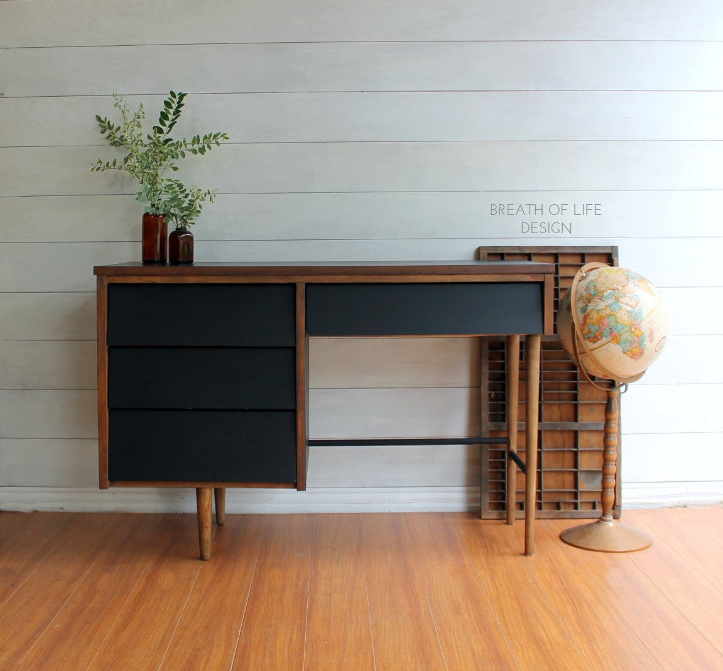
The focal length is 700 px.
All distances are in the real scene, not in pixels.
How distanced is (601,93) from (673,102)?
0.89 feet

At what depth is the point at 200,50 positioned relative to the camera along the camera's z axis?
252 cm

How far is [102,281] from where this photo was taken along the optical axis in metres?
2.06

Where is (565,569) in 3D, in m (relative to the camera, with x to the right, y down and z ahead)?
(0.62, 0.71, 2.14)

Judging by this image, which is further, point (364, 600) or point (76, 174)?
point (76, 174)

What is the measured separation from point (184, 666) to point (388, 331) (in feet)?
3.34

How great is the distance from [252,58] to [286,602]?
1834mm

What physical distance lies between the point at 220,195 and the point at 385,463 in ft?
3.84

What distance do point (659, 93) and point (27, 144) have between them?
2309 mm

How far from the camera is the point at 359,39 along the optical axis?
252cm

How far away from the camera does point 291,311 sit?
2.07 meters

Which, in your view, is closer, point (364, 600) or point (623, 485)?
point (364, 600)

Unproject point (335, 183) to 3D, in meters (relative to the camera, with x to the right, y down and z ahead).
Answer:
(-0.10, -0.56, 2.56)

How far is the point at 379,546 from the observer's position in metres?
2.33

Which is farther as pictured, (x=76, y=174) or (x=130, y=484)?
(x=76, y=174)

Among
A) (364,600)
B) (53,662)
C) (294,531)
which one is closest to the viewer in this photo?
(53,662)

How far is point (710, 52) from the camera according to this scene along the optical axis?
255cm

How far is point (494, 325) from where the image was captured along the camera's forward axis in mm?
2080

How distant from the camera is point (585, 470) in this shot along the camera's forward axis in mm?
2598

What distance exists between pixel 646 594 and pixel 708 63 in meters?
1.87

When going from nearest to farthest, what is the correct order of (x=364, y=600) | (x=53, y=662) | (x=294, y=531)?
(x=53, y=662) → (x=364, y=600) → (x=294, y=531)

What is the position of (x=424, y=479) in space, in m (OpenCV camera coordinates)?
(0.24, 0.54, 2.66)

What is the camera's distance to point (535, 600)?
193cm
